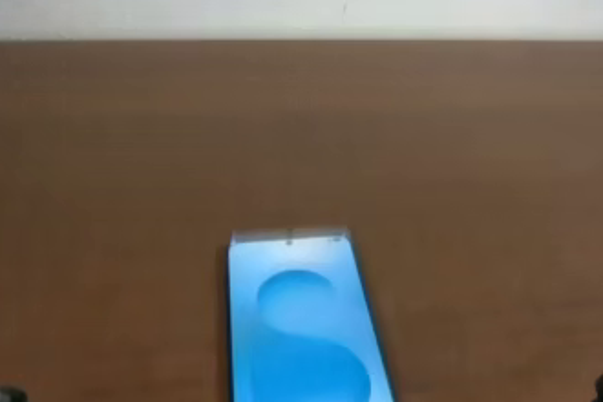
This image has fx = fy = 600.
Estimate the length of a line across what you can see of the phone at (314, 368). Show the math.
Real size: about 7.5 cm
Edge pixels: (230, 376), (385, 363)
Size in the image = sqrt((385 - 230)^2 + (376 - 363)^2) = 156 px
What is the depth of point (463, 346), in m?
0.311
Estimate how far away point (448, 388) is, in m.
0.290
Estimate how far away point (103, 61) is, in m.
0.552
